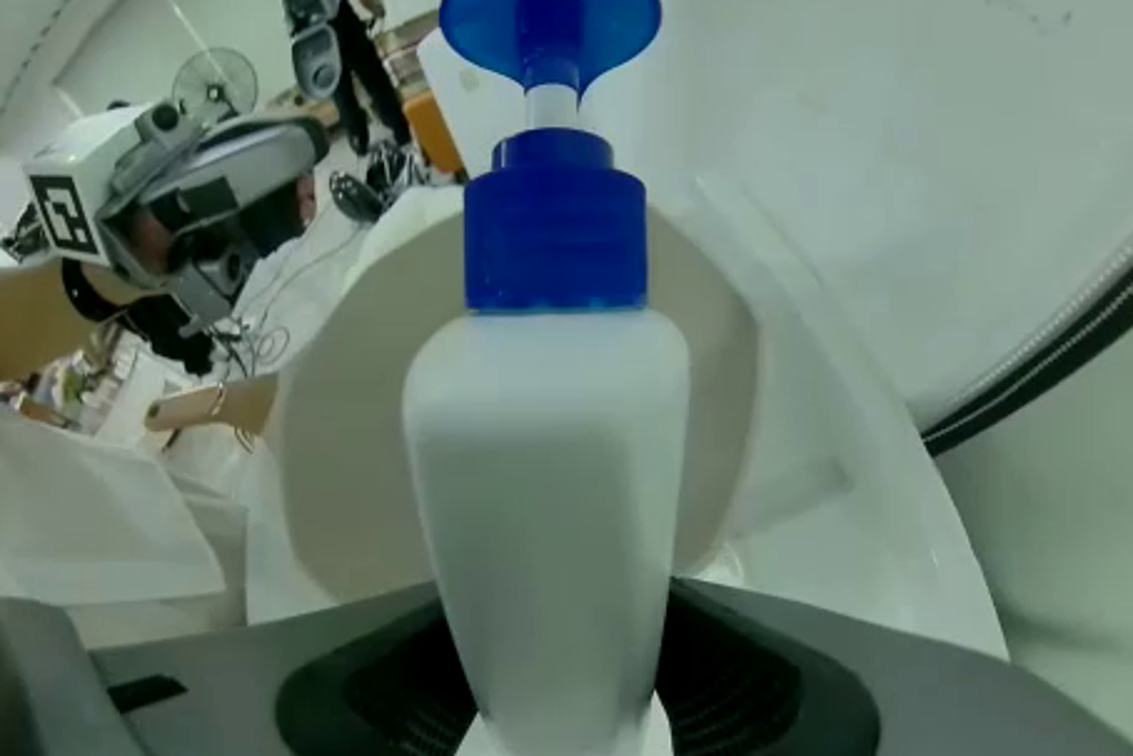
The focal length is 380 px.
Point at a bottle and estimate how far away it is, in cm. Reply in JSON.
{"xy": [542, 407], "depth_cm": 4.7}
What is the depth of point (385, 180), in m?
1.51
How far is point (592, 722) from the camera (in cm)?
7.1
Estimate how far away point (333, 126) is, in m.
2.60
